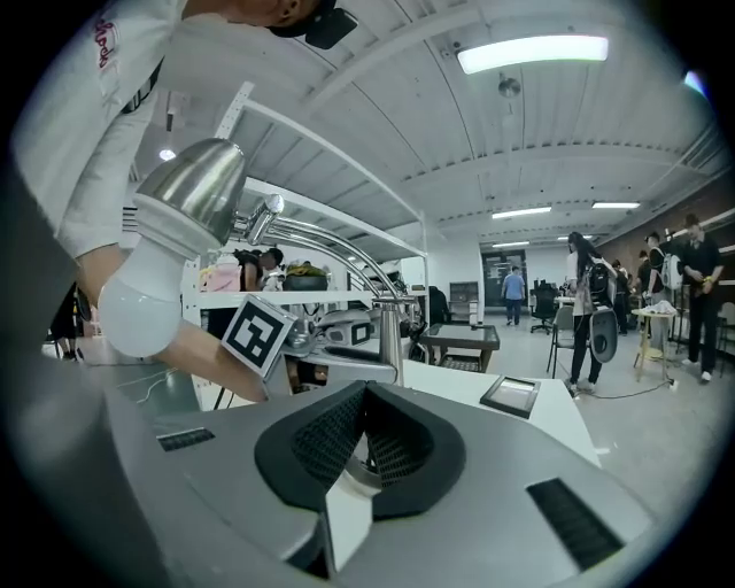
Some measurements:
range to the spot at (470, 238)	169.7 in.
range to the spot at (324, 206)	31.1 in.
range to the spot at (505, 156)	62.3 in.
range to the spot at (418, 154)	75.7 in.
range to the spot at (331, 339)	46.2 in.
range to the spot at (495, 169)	69.6 in.
